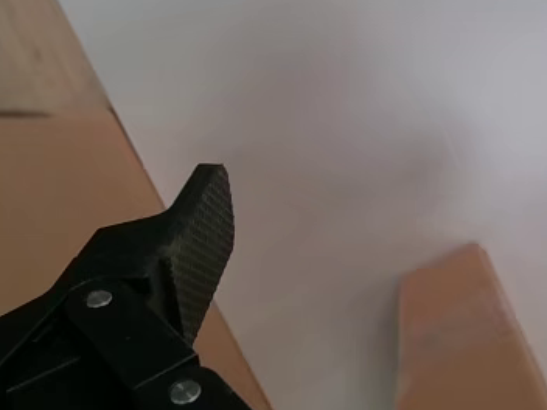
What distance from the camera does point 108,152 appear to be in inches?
15.49

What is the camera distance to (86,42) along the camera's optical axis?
16.24 inches

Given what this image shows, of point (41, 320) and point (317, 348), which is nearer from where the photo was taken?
point (41, 320)

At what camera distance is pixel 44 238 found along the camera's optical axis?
0.306 m

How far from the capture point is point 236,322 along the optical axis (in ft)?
1.434

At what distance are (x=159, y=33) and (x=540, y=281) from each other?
0.890 ft

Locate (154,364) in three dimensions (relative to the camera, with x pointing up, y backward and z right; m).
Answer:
(-0.021, -0.098, -0.015)

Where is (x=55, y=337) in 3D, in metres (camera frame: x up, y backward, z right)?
(-0.020, -0.115, -0.033)

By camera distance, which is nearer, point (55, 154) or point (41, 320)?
point (41, 320)

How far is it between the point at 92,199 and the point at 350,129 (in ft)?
0.473

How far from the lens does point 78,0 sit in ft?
1.341

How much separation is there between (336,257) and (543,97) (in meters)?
0.157

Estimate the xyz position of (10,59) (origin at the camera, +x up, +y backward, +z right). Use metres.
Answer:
(0.260, -1.286, -0.457)

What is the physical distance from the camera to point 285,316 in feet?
1.413

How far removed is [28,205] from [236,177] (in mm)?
135

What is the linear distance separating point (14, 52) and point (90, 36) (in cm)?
95.2

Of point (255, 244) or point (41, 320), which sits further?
point (255, 244)

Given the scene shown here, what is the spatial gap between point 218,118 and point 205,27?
53 millimetres

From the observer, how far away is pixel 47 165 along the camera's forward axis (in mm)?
333

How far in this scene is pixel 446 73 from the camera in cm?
37.9

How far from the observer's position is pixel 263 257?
0.423 metres
